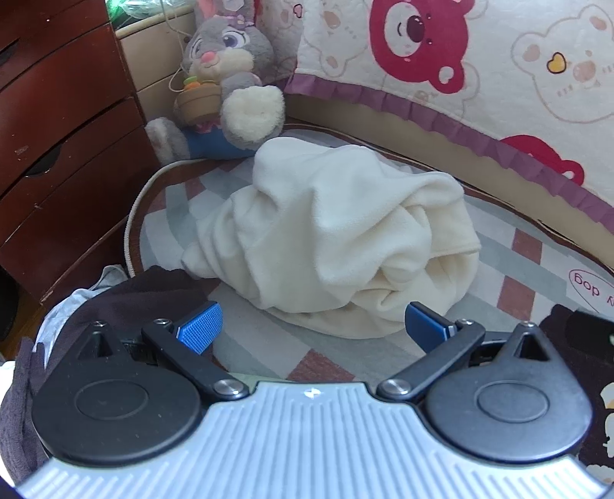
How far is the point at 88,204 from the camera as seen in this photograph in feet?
1.179

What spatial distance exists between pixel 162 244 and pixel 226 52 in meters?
0.392

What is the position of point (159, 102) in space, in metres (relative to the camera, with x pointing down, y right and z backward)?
(-0.325, -0.353, -0.553)

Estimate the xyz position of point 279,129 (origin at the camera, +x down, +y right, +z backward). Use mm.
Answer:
(-203, -57, -496)

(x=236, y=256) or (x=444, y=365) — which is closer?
(x=444, y=365)

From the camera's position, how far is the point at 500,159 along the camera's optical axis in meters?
0.450

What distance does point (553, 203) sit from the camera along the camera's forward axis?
41.9 centimetres

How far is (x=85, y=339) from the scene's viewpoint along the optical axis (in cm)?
7.4

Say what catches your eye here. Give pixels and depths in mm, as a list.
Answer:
- purple frill (455,125): 474 mm

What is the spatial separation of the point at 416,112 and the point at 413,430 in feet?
1.915

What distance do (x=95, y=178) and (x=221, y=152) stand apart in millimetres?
263

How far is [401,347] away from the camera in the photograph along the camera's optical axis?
0.352 m

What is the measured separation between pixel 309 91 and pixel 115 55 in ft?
1.211

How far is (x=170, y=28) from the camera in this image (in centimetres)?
46.2

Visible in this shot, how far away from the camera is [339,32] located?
48.2 cm

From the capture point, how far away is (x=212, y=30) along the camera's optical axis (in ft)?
1.497

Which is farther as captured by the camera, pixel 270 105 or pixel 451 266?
pixel 270 105

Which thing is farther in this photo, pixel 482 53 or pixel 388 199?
pixel 482 53
